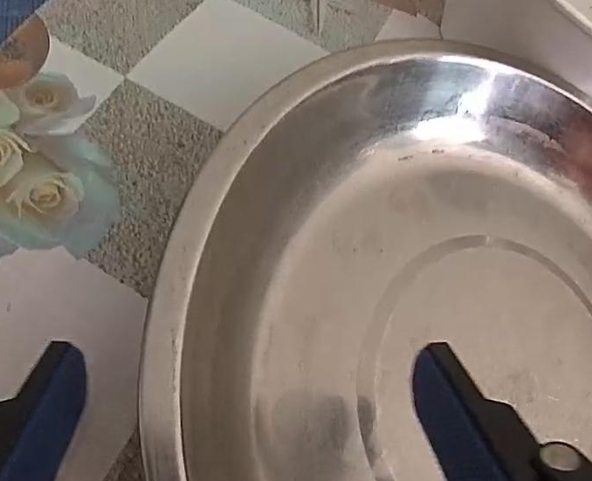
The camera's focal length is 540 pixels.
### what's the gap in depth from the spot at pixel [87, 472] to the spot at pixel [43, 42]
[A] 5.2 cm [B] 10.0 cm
[A]

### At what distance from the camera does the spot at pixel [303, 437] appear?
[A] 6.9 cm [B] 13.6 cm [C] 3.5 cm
[B]

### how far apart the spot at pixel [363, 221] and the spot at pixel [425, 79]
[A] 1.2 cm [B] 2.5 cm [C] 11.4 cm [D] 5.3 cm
[D]

